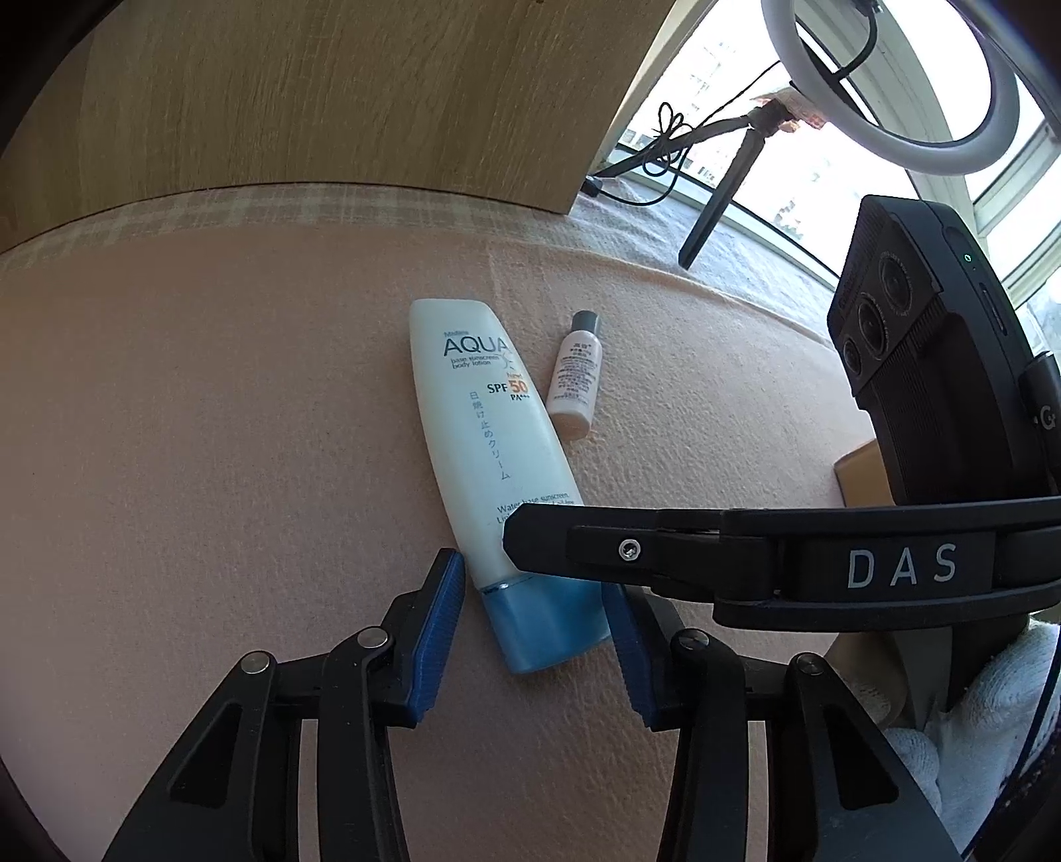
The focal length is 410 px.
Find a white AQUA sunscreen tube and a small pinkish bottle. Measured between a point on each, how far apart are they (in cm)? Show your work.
White AQUA sunscreen tube: pixel (477, 424), depth ≈ 13.2 cm
Small pinkish bottle: pixel (576, 381), depth ≈ 16.9 cm
Difference across the image ≈ 4.2 cm
Depth difference = 16.9 - 13.2 = 3.7 cm
Total distance = √(difference across the image² + depth difference²) = √(4.2² + 3.7²) = 5.6 cm
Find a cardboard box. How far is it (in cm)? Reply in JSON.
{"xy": [863, 470], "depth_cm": 25.1}
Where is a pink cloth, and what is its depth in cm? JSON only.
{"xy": [199, 397], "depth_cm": 12.0}
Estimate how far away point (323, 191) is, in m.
0.193
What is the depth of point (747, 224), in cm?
46.4
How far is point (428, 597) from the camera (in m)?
0.094
